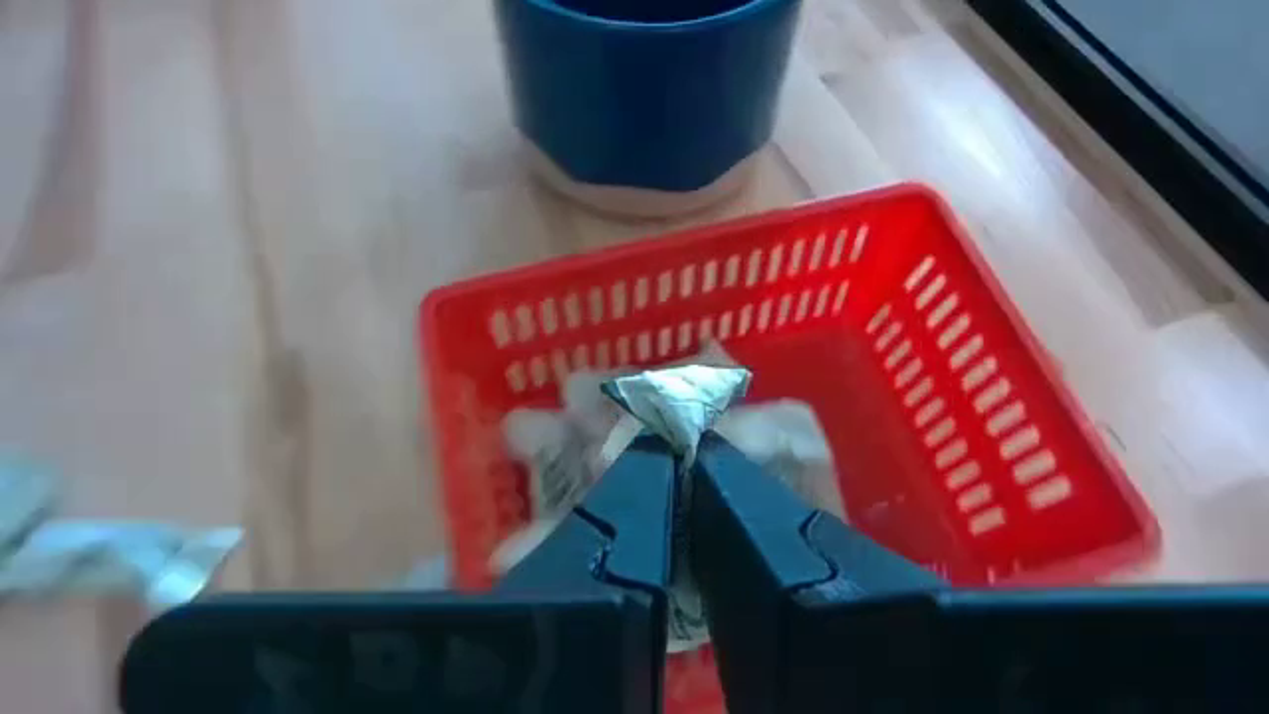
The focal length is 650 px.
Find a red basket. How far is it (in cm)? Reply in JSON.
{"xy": [843, 290], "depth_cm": 21.5}
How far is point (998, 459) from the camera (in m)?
0.177
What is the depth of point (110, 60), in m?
0.298
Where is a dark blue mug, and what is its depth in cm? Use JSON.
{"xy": [645, 78], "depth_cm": 19.1}
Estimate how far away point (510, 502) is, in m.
0.179
